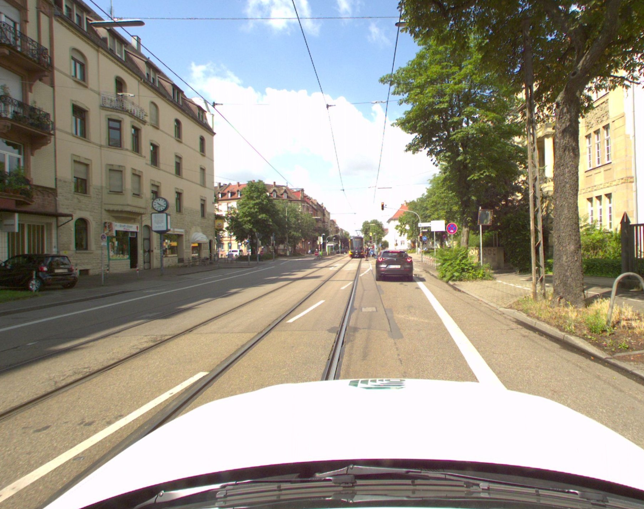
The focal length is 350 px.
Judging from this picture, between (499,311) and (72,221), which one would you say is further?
(72,221)

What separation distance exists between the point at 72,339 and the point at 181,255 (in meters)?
30.2

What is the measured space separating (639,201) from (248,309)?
20727 millimetres

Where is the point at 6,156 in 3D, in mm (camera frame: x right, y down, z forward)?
(-15450, -4858, 19845)

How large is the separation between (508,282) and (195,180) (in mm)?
33941

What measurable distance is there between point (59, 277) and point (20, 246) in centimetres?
560

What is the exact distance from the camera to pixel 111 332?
7.60 m

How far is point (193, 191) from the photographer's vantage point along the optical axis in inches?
1506

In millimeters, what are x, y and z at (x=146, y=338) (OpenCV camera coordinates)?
(-3084, 1489, 6876)

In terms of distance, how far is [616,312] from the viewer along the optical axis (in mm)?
6225

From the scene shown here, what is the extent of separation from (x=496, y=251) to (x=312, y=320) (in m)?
17.6

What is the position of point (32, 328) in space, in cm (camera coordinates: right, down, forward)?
(-617, 158, 864)

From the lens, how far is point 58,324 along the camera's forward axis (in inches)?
350

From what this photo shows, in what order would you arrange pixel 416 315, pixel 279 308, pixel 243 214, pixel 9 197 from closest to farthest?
pixel 416 315 → pixel 279 308 → pixel 9 197 → pixel 243 214

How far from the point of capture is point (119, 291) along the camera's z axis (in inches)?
655

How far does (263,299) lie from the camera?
11488 mm

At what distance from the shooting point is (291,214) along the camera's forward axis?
8098cm

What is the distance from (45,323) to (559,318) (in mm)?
11528

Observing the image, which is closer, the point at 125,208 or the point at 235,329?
the point at 235,329

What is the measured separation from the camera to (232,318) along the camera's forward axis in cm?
844

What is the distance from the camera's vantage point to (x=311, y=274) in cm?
2175

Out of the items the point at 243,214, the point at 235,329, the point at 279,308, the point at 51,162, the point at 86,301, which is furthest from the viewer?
the point at 243,214

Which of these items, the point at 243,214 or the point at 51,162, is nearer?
the point at 51,162
